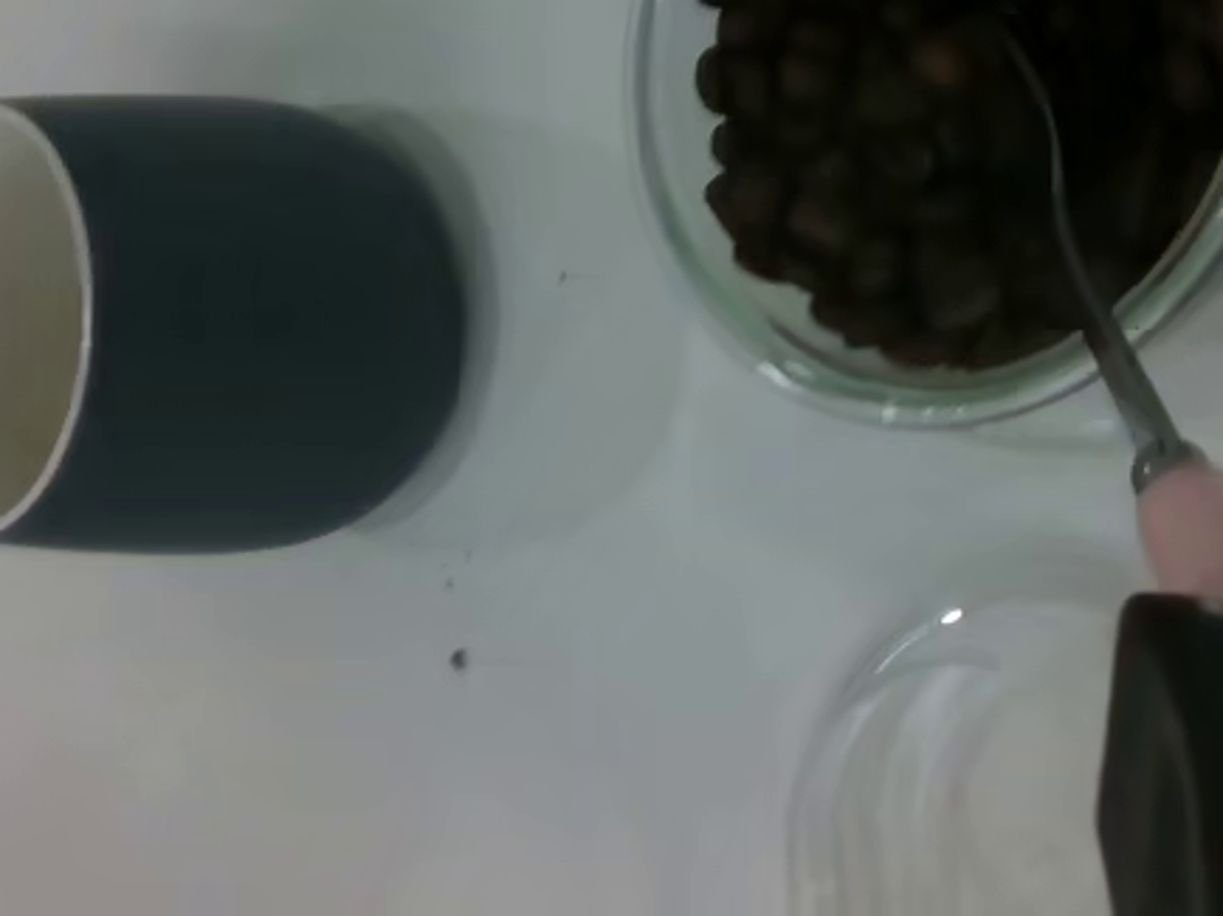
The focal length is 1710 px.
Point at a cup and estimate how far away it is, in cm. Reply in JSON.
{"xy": [162, 325], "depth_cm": 29.4}
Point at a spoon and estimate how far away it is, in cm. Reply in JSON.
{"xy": [1207, 536], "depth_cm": 14.9}
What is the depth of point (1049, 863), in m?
0.27
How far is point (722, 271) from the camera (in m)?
0.23
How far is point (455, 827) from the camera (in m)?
0.36
